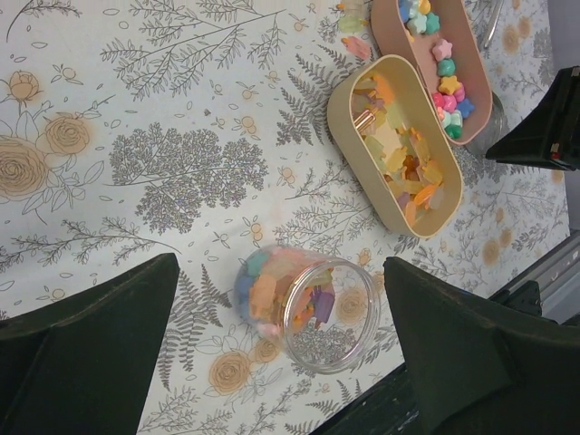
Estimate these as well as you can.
Query: Which way should the end effector shift to line up with the beige tray located at 410,92, left or right?
Result: right
Query: Which way should the end effector shift to line up with the tan oval dish located at 387,26, left or right?
Result: right
Query: how far forward must the claw go to be level with the beige tray located at 410,92
(in inches) Digits only.
Result: 10.1
Query: How far forward until the jaws are level with the tan oval dish located at 387,26 in inches? Digits only.
Result: 11.4
